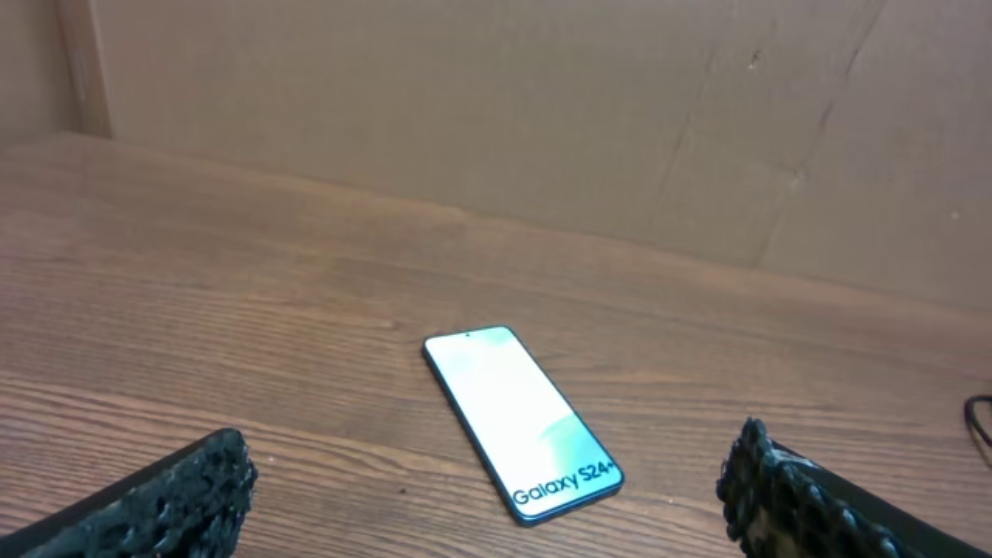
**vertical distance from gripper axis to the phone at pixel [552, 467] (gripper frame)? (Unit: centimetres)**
down by 15.6 cm

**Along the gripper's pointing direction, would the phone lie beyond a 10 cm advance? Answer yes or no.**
yes

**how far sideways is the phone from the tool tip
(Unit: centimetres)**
right by 3.2 cm

